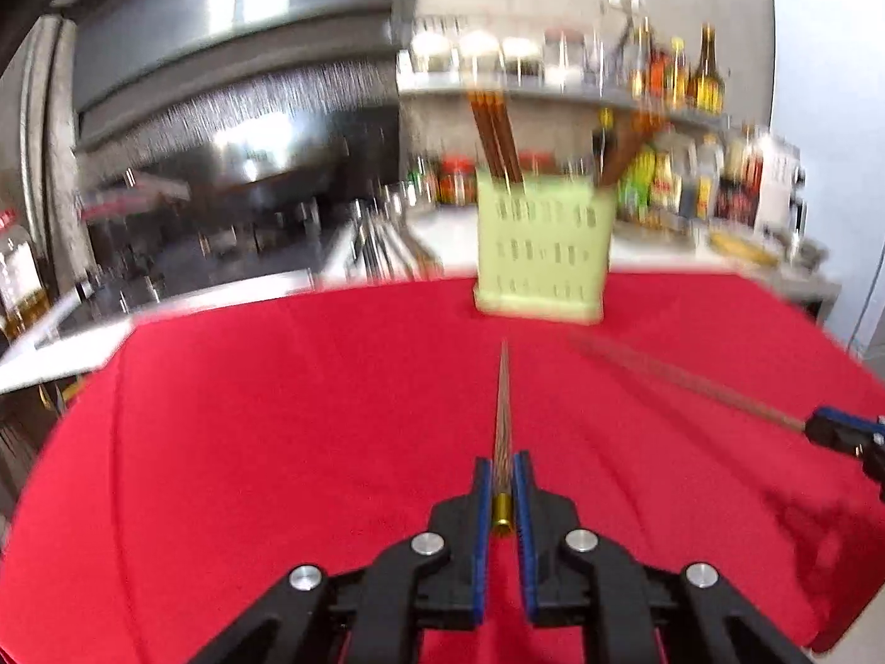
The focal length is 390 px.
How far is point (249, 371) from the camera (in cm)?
30.5
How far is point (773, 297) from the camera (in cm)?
49.7
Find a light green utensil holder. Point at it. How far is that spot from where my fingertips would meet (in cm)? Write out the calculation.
Where the fingertips would meet: pixel (497, 476), depth ≈ 13.1 cm
Light green utensil holder: pixel (546, 235), depth ≈ 36.3 cm
Ahead = object depth − fingertip depth = 36.3 − 13.1 = 23.2 cm
Right of the fingertips ≈ 4.8 cm
Down from the fingertips ≈ -17.1 cm
Straight-line distance = √(ahead² + right² + down²) = √(23.2² + 4.8² + (-17.1)²) = 29.2 cm
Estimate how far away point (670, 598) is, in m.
0.06
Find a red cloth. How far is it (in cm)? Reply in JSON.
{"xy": [245, 443], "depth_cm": 23.7}
